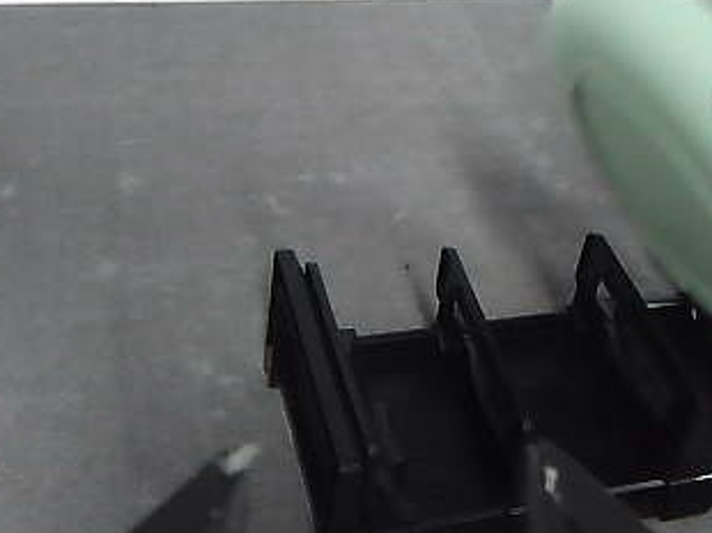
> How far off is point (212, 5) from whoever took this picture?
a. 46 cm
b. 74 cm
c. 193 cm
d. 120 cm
b
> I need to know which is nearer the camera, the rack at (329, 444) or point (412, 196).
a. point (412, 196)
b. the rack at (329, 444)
b
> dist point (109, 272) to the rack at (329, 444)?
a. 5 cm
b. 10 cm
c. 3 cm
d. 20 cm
d
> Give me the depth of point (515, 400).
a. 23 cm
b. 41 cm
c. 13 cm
b
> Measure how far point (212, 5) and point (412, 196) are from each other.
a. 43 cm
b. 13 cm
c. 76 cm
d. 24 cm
d
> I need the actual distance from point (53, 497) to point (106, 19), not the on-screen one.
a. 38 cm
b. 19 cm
a
